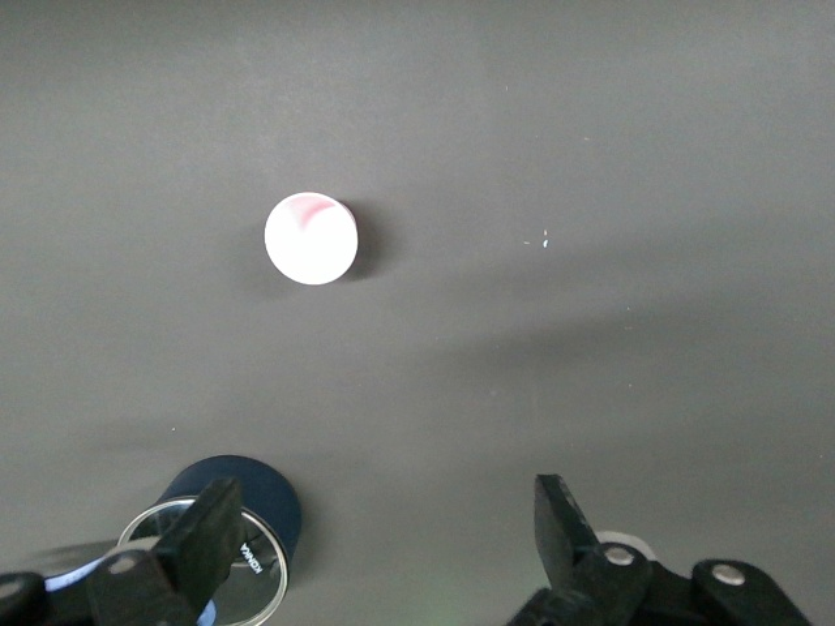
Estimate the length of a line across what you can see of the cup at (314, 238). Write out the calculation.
Actual size: about 7.7 cm
Opposite edges: (265, 238), (358, 238)
Apparent size = 358 - 265 = 93 px
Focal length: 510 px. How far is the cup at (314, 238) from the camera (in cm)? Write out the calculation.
Depth = focal length * actual size / apparent size = 510 * 7.7 / 93 = 42.2 cm
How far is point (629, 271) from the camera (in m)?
0.509
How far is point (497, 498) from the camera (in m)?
0.584
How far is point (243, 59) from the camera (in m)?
0.455
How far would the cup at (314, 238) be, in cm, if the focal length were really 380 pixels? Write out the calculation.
Depth = focal length * actual size / apparent size = 380 * 7.7 / 93 = 31.5 cm
